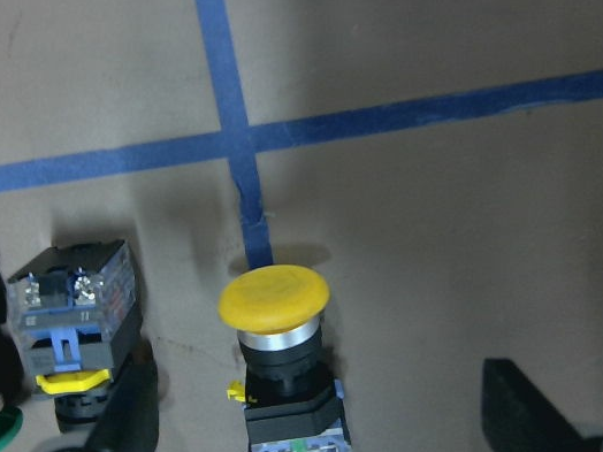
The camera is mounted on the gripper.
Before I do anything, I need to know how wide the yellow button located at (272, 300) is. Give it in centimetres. 3.7 cm
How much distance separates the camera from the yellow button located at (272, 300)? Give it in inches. 6.9 in
